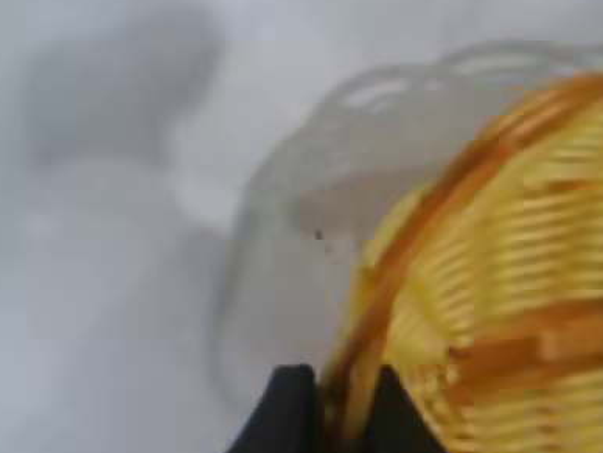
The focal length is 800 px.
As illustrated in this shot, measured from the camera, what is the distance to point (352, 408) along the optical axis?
0.341ft

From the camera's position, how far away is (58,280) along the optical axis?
201mm

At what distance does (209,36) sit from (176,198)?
4.0 cm

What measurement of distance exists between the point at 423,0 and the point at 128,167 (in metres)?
0.083

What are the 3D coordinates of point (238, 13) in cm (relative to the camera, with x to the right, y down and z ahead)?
(-1.5, -5.1, 19.3)

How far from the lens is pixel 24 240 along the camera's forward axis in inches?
7.77

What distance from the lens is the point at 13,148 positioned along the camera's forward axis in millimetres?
192

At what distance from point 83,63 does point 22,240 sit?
4.5 cm

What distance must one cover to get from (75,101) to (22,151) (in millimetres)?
17

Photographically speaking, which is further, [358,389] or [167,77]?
[167,77]

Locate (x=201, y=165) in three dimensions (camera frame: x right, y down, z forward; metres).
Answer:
(-0.025, -0.015, 0.200)

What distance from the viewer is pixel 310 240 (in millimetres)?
208

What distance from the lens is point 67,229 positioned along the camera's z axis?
19.8 cm

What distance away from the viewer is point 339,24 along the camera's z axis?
198 mm

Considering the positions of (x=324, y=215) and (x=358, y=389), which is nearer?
(x=358, y=389)

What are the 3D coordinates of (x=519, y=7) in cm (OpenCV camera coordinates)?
(5.5, -5.6, 20.4)

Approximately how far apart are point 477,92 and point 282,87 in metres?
0.051

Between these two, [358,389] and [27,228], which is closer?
[358,389]

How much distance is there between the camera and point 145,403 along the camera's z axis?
21.1 centimetres

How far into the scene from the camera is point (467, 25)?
0.203m

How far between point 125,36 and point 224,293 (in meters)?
0.067
